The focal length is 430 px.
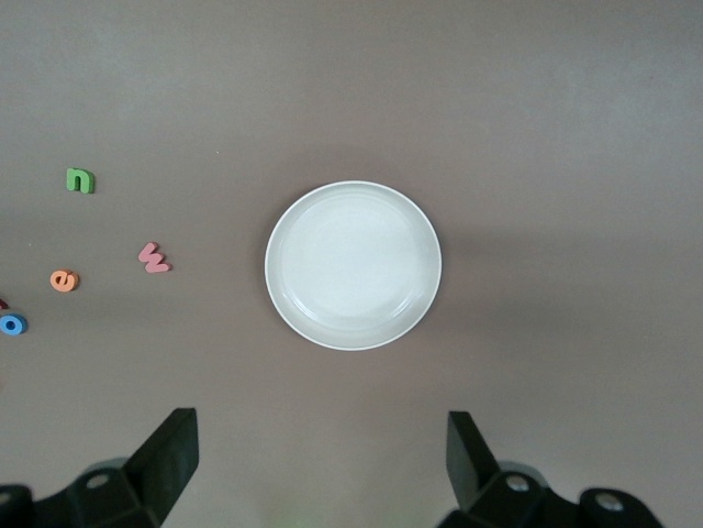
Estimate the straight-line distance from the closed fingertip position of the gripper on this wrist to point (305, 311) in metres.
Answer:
0.346

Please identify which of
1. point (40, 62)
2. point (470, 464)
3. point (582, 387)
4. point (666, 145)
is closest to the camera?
point (470, 464)

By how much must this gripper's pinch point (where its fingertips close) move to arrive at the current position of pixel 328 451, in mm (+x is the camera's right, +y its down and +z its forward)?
(-23, 191, 409)

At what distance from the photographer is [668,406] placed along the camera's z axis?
57.7 cm

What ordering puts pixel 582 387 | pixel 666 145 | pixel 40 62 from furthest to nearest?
pixel 582 387 → pixel 666 145 → pixel 40 62

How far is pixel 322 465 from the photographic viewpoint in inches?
22.76

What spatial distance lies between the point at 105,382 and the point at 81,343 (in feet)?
0.188

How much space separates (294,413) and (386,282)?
21.3 cm

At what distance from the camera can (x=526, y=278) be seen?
0.518 metres

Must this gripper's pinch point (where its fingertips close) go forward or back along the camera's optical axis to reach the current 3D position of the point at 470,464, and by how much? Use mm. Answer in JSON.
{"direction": "back", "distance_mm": 47}

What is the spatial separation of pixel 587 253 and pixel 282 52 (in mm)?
418

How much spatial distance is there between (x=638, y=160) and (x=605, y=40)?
138mm

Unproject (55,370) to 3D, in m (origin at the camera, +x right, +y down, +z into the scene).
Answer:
(-0.369, 0.129, 0.519)

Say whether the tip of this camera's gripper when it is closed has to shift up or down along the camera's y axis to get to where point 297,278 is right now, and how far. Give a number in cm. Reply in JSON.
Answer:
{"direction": "up", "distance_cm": 4.4}

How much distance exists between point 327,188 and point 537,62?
0.861 feet

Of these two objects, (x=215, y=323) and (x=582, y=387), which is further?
(x=582, y=387)

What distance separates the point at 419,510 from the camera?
0.608 metres

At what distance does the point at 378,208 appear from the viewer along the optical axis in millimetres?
478

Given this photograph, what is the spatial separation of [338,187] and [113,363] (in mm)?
353

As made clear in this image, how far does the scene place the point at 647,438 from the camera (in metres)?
0.590

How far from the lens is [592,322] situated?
539 millimetres

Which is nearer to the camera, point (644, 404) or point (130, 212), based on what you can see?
point (130, 212)

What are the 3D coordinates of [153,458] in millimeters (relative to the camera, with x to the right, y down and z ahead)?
(-56, 53, 117)

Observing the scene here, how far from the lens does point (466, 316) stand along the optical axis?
52.7cm

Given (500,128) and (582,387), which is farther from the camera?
(582,387)

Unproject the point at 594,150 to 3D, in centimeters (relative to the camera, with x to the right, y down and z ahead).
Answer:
(27.4, -13.1, 48.0)

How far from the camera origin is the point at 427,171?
1.564ft
